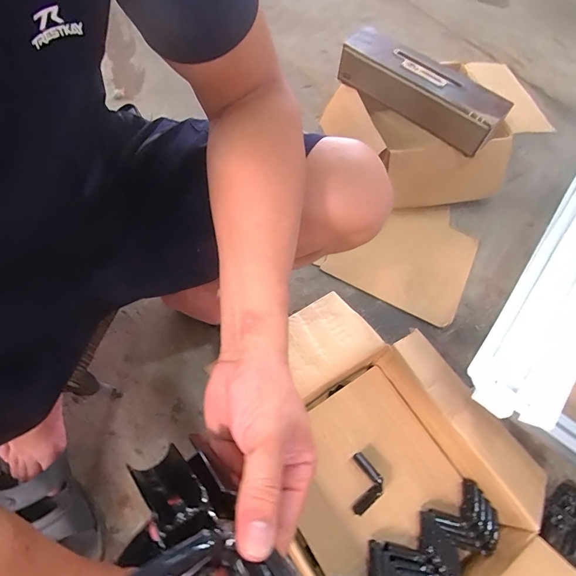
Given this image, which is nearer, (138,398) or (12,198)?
(12,198)

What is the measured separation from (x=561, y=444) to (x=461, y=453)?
0.461 feet

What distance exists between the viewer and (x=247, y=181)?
1.013ft

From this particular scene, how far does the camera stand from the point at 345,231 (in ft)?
1.265

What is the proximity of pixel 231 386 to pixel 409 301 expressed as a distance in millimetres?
602

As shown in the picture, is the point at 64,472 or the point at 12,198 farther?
the point at 64,472

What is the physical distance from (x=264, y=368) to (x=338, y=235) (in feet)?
0.610

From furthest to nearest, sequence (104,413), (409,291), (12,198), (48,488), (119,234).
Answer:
(409,291)
(104,413)
(48,488)
(119,234)
(12,198)

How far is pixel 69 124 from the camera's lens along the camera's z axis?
28.9 cm

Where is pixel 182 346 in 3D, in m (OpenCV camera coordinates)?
(-0.208, 0.115, 0.717)

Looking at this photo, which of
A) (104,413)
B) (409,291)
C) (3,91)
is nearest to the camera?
(3,91)

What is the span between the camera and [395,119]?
88.3 cm

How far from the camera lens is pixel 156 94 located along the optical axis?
44.26 inches

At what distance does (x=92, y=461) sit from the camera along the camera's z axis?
0.612 meters

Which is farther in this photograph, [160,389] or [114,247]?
[160,389]

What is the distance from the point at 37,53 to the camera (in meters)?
0.231

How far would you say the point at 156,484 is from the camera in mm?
241

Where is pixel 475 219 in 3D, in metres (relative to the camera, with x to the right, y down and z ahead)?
(0.460, -0.169, 0.895)

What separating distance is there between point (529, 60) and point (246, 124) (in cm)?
156.3

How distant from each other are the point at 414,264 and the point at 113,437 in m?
0.699

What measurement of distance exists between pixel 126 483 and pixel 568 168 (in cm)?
130.8

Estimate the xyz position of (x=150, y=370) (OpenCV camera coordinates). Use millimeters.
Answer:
(-260, 157, 689)

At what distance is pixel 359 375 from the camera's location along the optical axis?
2.243 ft
